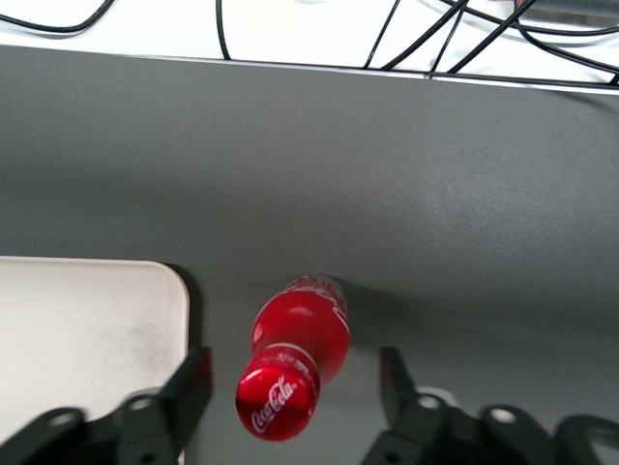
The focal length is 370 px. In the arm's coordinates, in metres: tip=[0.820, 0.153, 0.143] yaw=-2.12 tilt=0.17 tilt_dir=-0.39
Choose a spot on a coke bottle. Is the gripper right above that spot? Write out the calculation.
Coke bottle: pixel (295, 363)
Where the gripper would land: (290, 361)
Gap right in the picture ~ 0.004 m
Gap up in the picture ~ 0.006 m
Picture right, in the arm's axes = (cos(yaw), sin(yaw)) = (cos(-2.12), sin(-2.12)) = (-0.522, -0.853)
Picture up, in the arm's axes = (-sin(yaw), cos(yaw)) = (0.853, -0.522)
Move = gap right * picture right + gap up * picture up = 0.004 * (-0.522, -0.853) + 0.006 * (0.853, -0.522) = (0.003, -0.007) m
Target = tip + move = (0.820, 0.153) + (0.003, -0.007) = (0.823, 0.146) m
Distance to move = sqrt(0.003**2 + (-0.007)**2) = 0.008 m
Lined up (within 0.02 m)? 0.008 < 0.02, so yes
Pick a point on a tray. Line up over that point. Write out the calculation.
Tray: pixel (88, 339)
Where the gripper would land: (290, 361)
Gap right in the picture ~ -0.182 m
Gap up in the picture ~ -0.025 m (as if seen from straight overhead; perspective puts the point's pixel above the landing spot)
Picture right, in the arm's axes = (cos(yaw), sin(yaw)) = (cos(-2.12), sin(-2.12)) = (-0.522, -0.853)
Picture up, in the arm's axes = (-sin(yaw), cos(yaw)) = (0.853, -0.522)
Move = gap right * picture right + gap up * picture up = -0.182 * (-0.522, -0.853) + (-0.025) * (0.853, -0.522) = (0.074, 0.168) m
Target = tip + move = (0.820, 0.153) + (0.074, 0.168) = (0.894, 0.321) m
Distance to move = sqrt(0.074**2 + 0.168**2) = 0.184 m
Lined up already (within 0.02 m)? 0.184 >= 0.02, so no
